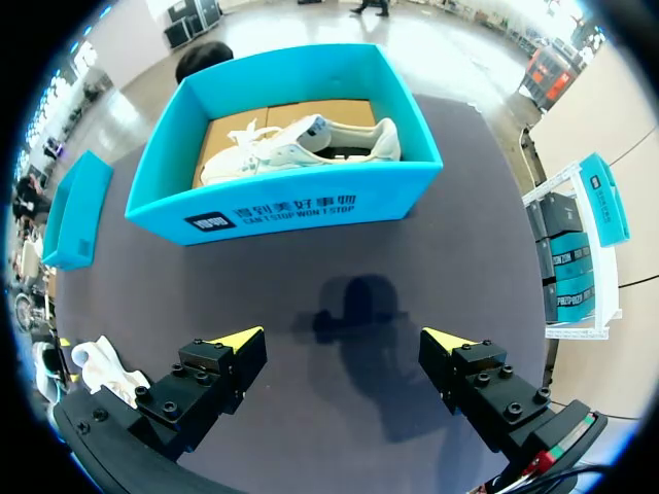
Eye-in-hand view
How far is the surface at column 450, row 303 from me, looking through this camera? 0.296 m
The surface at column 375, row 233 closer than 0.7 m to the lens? yes
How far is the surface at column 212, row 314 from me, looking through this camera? 0.276 m
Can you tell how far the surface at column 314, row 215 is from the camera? 0.267 m
